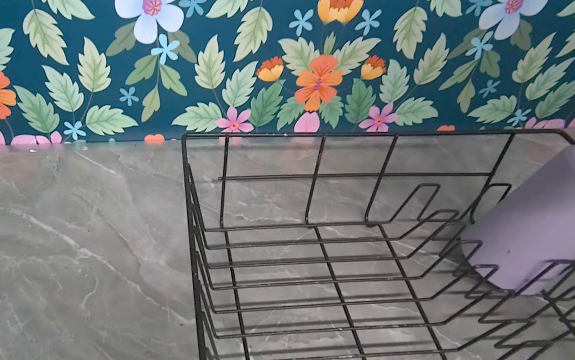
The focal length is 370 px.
The spot at (8, 61) — depth, in inches?
17.2
How much farther than the spot at (45, 344) is the spot at (458, 65) from the camera, in inches?
14.6
Estimate depth: the spot at (421, 287). Report lengths in inches.
18.4
